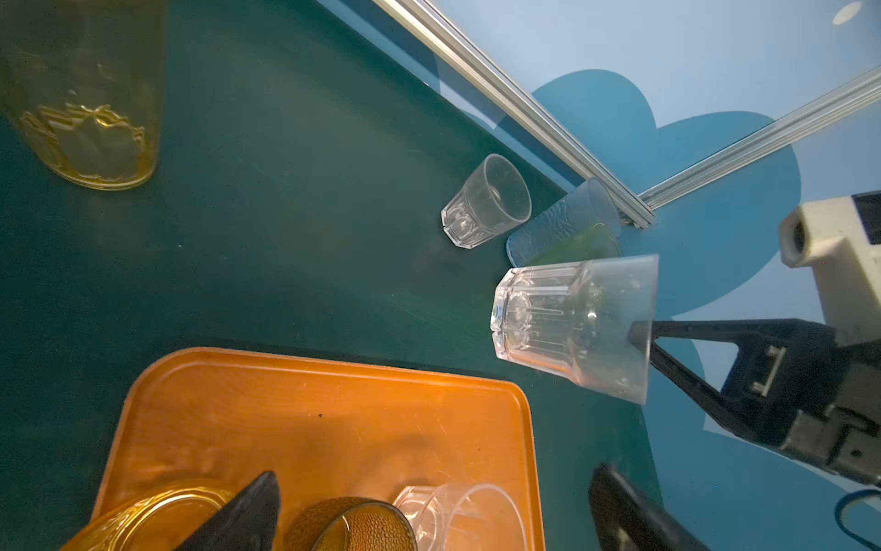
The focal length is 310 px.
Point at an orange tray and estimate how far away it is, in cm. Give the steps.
Pixel: (353, 429)
Edges: (116, 430), (535, 461)
Size in pixels = sqrt((535 - 116)^2 + (461 - 430)^2) = 420 px
Actual size ≈ 38.1 cm
Depth = focal length * actual size / size in pixels = 310 * 38.1 / 420 = 28.1 cm
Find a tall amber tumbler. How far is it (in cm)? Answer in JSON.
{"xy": [84, 50], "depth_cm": 13.1}
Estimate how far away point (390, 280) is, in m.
0.330
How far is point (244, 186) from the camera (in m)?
0.265
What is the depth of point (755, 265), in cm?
57.1
